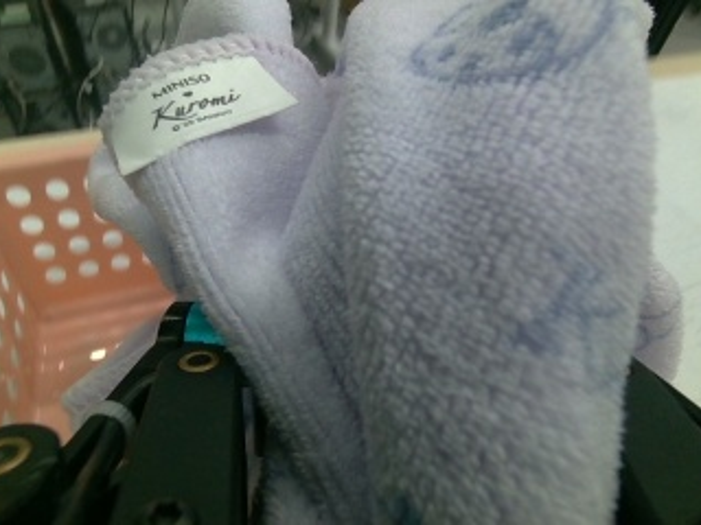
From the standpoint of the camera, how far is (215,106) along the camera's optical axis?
87mm

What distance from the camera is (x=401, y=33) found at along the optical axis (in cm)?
7.3

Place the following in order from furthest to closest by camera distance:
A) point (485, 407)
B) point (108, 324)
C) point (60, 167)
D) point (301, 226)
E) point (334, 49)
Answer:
point (334, 49) > point (108, 324) > point (60, 167) > point (301, 226) > point (485, 407)

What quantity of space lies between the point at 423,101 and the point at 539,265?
28mm

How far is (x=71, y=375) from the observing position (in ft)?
0.690

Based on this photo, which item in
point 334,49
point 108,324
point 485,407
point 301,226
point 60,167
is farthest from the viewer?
point 334,49

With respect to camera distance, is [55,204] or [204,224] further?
[55,204]

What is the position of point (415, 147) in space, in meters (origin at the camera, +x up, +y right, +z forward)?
(0.015, 0.009, 0.064)

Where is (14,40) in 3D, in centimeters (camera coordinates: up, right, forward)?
(57.3, -86.6, 117.2)

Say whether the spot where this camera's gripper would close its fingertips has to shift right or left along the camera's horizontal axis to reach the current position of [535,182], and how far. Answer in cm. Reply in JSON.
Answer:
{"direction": "right", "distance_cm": 1.8}

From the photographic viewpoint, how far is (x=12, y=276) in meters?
0.209

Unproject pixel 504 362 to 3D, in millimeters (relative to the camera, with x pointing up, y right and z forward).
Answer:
(-11, 18, 56)

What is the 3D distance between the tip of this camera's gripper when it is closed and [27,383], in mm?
174

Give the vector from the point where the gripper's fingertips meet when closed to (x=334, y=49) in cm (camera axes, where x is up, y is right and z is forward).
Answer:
(85.8, -7.2, 177.4)

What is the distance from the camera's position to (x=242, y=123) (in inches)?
3.45

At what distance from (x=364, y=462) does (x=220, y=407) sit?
2.3cm

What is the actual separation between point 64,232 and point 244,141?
0.167m

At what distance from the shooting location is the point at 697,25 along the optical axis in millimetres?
2671

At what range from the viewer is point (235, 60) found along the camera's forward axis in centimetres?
9.0

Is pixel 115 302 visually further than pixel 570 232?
Yes

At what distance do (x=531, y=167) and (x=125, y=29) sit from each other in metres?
1.625

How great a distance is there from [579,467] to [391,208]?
37 millimetres

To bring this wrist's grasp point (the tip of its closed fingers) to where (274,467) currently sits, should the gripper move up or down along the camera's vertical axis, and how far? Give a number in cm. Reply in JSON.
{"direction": "down", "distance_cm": 2.5}

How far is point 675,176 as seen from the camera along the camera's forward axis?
1.262 feet

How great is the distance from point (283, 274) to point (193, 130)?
3.2 centimetres

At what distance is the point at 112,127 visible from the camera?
8.8cm
